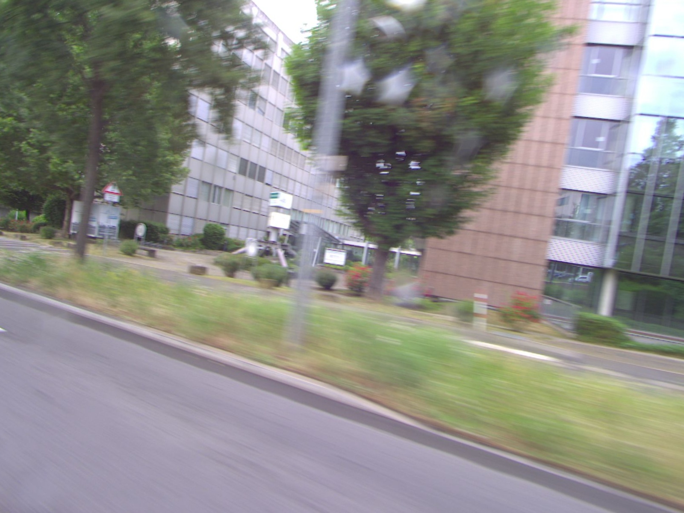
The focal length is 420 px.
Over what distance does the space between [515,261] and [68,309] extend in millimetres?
19986

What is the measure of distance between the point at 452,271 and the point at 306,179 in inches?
1405

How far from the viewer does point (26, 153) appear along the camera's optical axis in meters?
22.0

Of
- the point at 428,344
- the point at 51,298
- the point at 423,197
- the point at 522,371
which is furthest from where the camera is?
the point at 423,197

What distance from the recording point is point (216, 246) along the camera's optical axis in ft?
115

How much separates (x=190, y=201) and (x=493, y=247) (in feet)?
86.9

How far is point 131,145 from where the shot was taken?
9.65 m

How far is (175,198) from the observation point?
3580 cm

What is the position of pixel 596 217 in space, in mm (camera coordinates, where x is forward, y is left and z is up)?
(22285, -13271, 1962)

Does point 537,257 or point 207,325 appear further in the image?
point 537,257

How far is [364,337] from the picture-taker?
19.5 ft

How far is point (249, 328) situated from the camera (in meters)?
6.42

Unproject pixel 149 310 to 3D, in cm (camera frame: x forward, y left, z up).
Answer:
(731, 336, -90)

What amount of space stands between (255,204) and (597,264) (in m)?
33.5

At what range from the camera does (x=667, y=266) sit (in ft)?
65.9

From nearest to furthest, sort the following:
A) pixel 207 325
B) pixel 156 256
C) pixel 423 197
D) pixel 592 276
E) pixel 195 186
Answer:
1. pixel 207 325
2. pixel 423 197
3. pixel 592 276
4. pixel 156 256
5. pixel 195 186

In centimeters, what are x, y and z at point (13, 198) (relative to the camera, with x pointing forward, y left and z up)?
(3890, 3046, 518)

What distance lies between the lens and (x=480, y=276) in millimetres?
22236

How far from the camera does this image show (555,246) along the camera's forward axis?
72.3ft

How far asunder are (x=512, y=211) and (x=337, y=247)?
24.6m

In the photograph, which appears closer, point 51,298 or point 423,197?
point 51,298

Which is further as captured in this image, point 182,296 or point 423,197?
point 423,197

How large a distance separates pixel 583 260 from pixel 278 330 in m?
20.4
